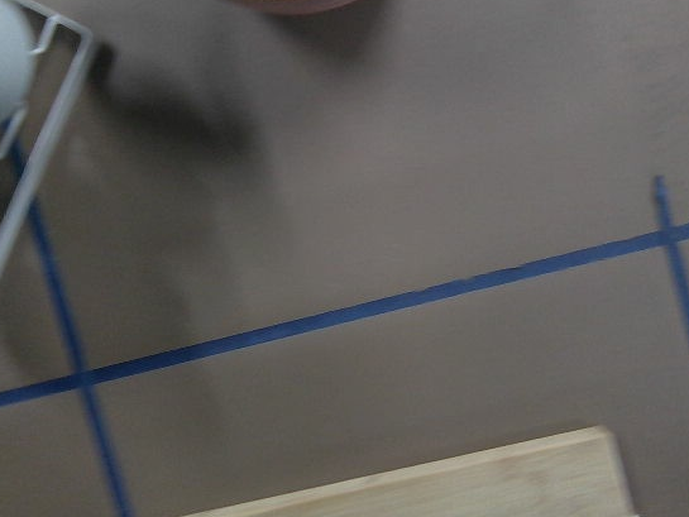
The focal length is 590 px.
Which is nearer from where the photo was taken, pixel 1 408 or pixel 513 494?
pixel 513 494

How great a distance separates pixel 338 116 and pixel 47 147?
0.193 metres

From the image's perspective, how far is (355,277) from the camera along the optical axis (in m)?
0.386

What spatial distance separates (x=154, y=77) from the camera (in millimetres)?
385

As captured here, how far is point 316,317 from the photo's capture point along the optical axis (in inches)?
15.29

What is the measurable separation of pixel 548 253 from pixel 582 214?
33mm

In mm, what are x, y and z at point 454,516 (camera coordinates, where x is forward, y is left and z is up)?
(374, -70, -164)

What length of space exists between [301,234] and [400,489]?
0.576 ft

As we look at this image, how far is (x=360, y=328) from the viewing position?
0.388m

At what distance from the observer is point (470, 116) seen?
1.248 feet

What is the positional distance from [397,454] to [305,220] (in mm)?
166

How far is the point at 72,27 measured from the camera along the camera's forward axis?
1.264ft

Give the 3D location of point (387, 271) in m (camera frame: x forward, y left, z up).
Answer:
(0.386, -0.028, -0.008)

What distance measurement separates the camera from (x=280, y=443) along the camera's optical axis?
39.1 cm

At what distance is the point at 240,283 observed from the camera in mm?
389

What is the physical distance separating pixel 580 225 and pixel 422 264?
0.344 ft

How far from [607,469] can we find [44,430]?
36.9 cm

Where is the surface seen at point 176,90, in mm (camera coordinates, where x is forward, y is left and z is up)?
(385, 110, 110)

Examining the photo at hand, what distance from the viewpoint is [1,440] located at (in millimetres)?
397
